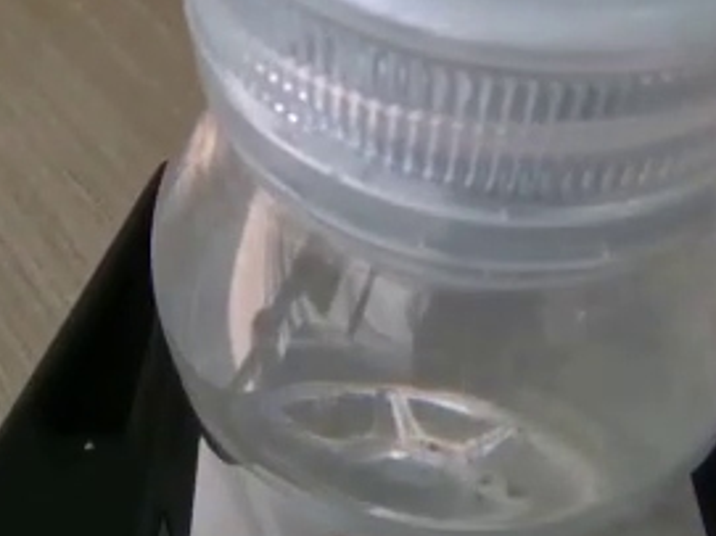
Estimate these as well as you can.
Give me the direct distance from pixel (80, 93) to pixel (51, 128). [cm] Number only.
=> 1.6
What distance separates pixel (72, 254) from the camera? [cm] Number only.
=> 26.0
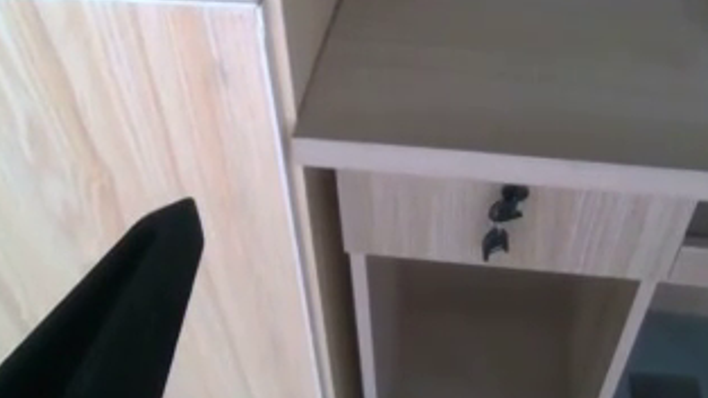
Give me the direct distance from pixel (173, 175) to pixel (688, 116). [cm] Number only.
=> 41.9
What distance separates pixel (462, 383) from the camera? [cm] Number only.
=> 104.1
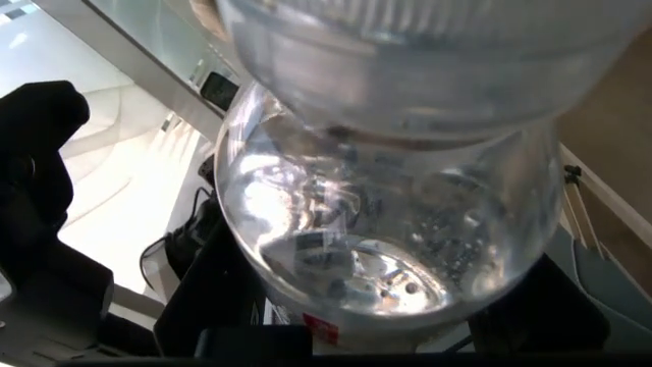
Give me the direct distance from pixel (67, 338) to pixel (597, 106). [cm] Number only.
=> 87.5
What distance separates pixel (593, 105) from the camera? [cm] Number only.
=> 64.8
